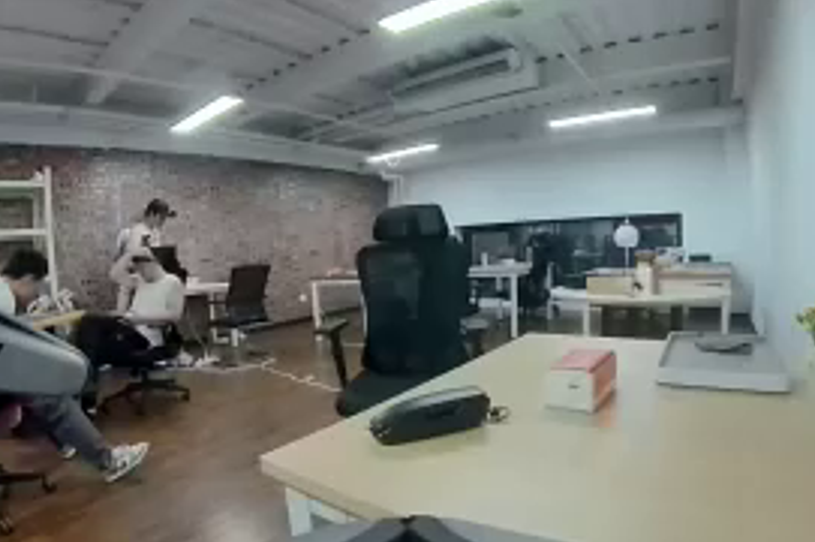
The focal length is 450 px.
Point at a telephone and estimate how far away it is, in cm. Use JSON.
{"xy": [434, 420], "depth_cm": 65.3}
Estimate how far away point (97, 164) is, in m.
4.171
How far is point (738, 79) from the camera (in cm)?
362.7
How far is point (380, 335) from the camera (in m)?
2.004
